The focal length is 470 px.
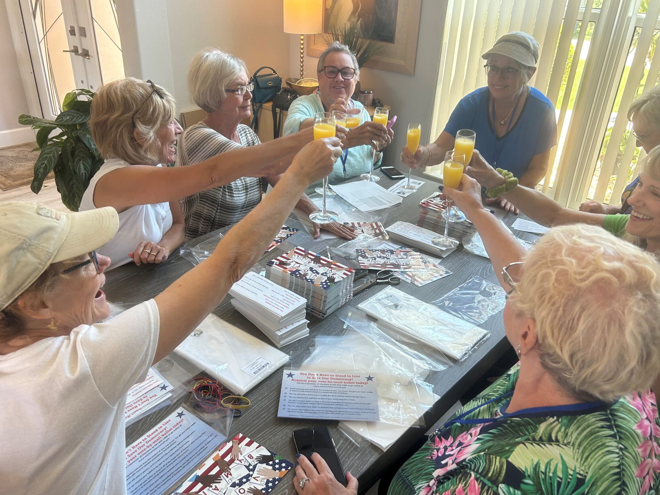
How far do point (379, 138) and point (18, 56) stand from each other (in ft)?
17.6

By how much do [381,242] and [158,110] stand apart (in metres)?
1.05

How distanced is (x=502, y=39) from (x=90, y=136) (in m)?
2.27

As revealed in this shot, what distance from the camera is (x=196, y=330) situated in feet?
4.78

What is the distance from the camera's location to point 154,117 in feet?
5.93

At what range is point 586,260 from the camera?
0.93 metres

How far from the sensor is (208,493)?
1.01 meters

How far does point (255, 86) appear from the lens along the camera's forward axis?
4578 millimetres

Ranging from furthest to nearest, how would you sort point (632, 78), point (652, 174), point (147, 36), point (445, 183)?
point (147, 36)
point (632, 78)
point (445, 183)
point (652, 174)

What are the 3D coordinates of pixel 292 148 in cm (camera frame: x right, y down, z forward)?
(-15, -39, 186)

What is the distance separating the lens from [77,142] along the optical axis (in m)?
2.09

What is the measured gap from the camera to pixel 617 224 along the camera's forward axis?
1.91 m

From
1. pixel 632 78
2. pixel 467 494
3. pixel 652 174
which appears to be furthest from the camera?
pixel 632 78

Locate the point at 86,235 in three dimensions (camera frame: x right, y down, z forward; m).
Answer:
(-0.50, -0.02, 0.97)

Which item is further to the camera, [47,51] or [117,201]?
[47,51]

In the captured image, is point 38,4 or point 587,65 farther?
point 38,4

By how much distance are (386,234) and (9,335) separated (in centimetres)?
152

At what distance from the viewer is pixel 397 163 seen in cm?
461

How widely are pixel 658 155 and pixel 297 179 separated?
1165 mm

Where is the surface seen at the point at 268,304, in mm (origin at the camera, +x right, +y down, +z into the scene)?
(-191, 178, 1465)

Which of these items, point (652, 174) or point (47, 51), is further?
point (47, 51)

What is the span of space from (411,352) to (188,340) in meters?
0.68

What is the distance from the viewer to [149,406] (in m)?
1.21
